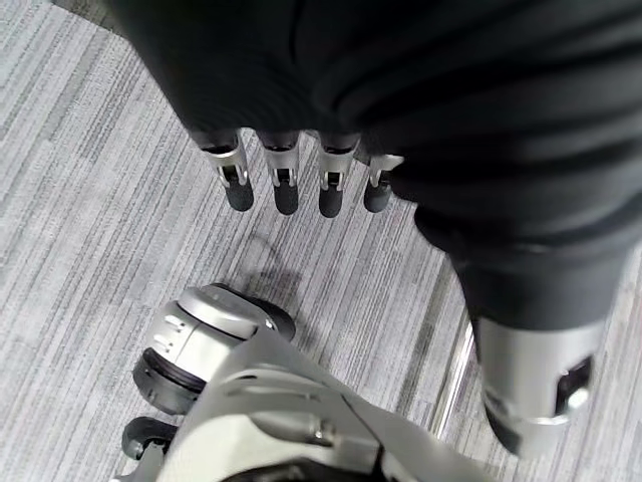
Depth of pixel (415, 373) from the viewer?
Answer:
About 631 mm
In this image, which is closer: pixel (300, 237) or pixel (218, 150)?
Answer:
Pixel (218, 150)
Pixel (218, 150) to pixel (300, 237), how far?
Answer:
About 438 mm
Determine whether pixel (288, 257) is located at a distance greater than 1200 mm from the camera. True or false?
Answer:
False
